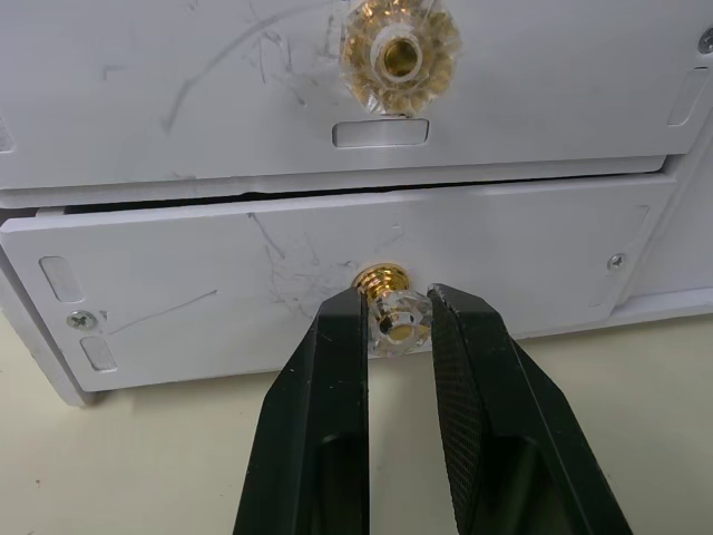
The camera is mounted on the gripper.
Q1. How far is the surface at (652, 143) from me, looking through this camera? Tell me briefly.
A1. From where the picture was taken, the surface at (652, 143) is about 0.096 meters away.

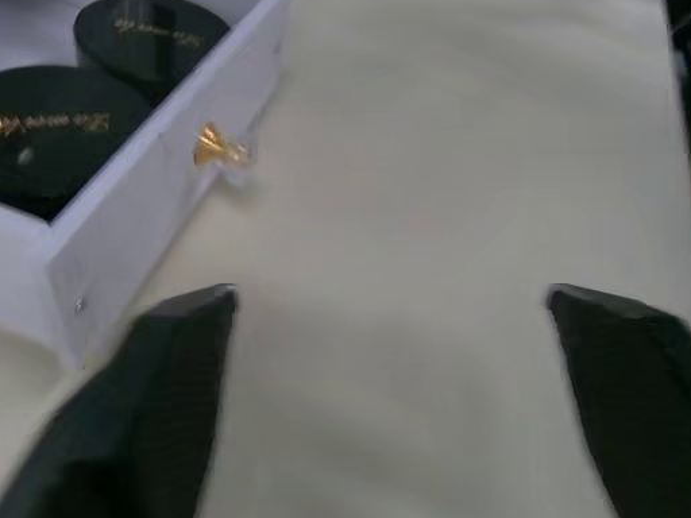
Q2. How far is the surface at (2, 111) from me, looking through this camera? Tell me briefly.
A2. From where the picture was taken, the surface at (2, 111) is about 0.151 meters away.

